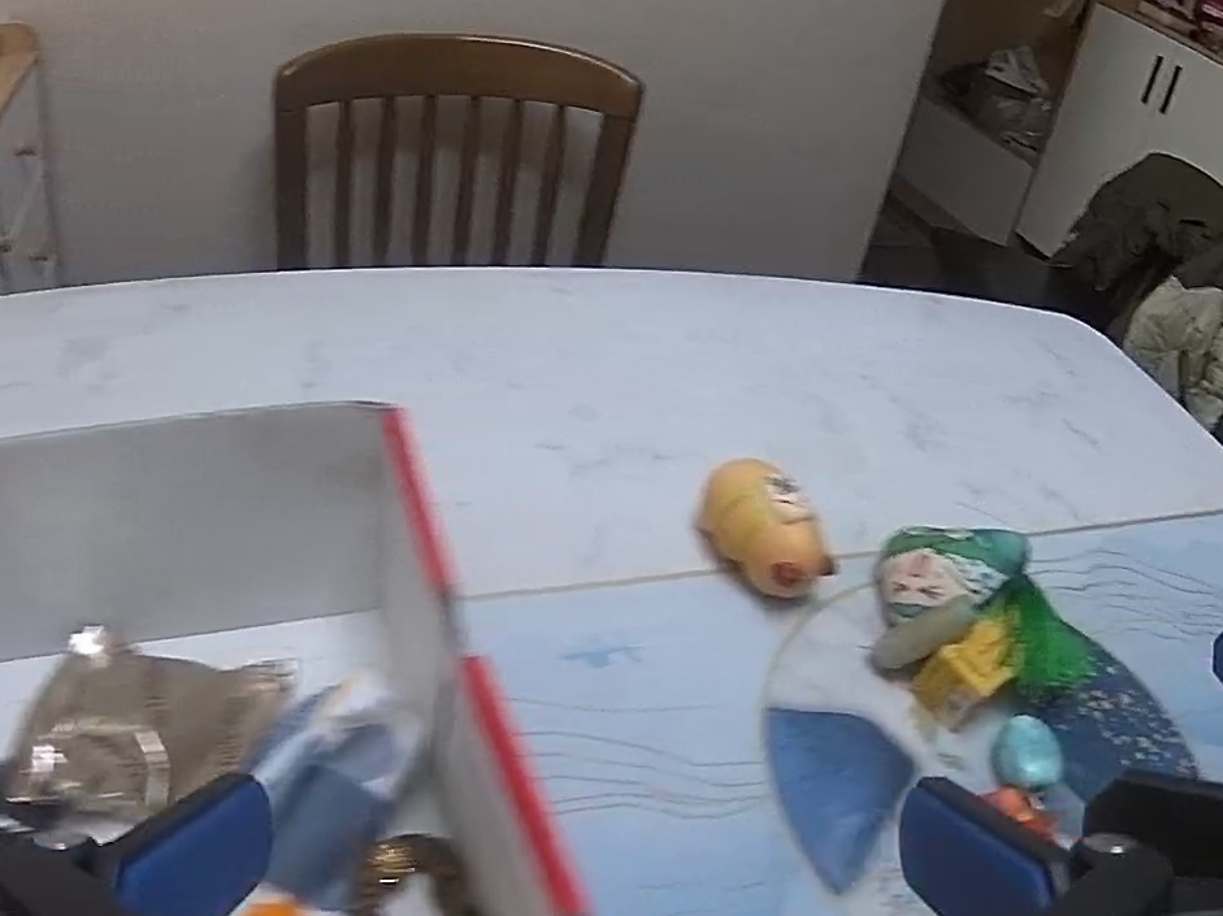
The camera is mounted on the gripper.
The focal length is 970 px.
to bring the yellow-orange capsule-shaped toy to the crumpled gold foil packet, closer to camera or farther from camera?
Closer
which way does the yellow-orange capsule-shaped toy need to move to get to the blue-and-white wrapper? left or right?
Left
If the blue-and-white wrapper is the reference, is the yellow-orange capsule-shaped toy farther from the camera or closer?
Farther
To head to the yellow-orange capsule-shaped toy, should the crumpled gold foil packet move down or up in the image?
Up
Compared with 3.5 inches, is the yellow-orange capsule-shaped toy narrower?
Yes
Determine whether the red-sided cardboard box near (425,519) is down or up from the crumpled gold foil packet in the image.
Up
